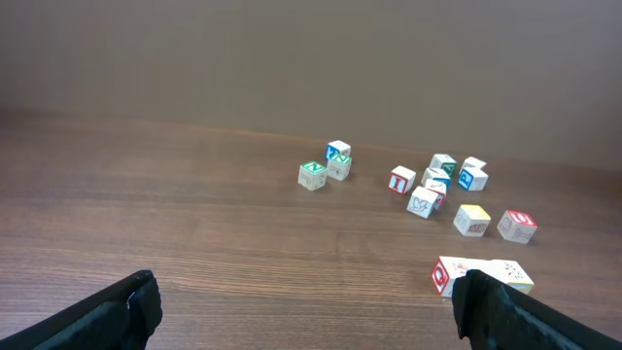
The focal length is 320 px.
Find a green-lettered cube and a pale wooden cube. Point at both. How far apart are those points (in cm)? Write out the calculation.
Green-lettered cube: at (312, 174), depth ≈ 44.8 cm
Pale wooden cube: at (517, 227), depth ≈ 40.9 cm
Gap across the image ≈ 27.7 cm
Depth gap = 44.8 − 40.9 = 3.9 cm
Total distance = √(gap across the image² + depth gap²) = √(27.7² + 3.9²) = 28.0 cm
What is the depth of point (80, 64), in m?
0.544
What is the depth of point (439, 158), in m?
0.553
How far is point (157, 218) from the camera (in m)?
0.364
